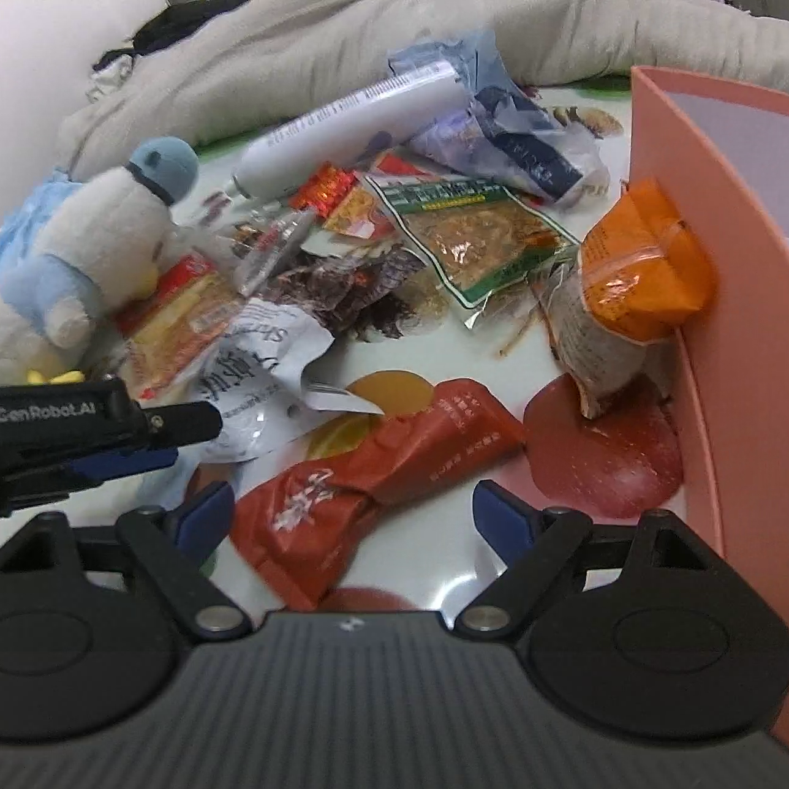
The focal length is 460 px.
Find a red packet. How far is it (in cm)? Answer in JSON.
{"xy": [301, 526], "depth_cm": 18.7}
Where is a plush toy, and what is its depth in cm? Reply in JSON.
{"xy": [93, 258], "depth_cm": 28.6}
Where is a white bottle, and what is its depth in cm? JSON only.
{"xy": [382, 114], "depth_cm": 33.8}
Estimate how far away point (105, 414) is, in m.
0.14
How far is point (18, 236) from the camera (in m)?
0.63
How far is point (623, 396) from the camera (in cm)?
20.0
